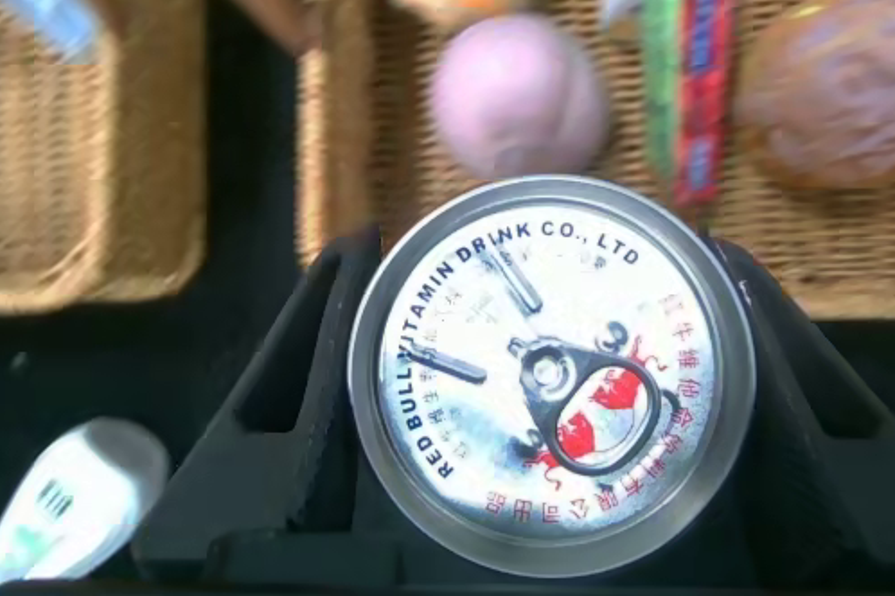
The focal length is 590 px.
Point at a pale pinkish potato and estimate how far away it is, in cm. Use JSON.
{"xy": [516, 92], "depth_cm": 19.9}
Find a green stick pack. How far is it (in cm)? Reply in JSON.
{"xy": [662, 60], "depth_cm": 20.6}
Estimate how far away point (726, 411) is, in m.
0.092
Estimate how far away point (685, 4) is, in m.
0.190
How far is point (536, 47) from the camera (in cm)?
20.2
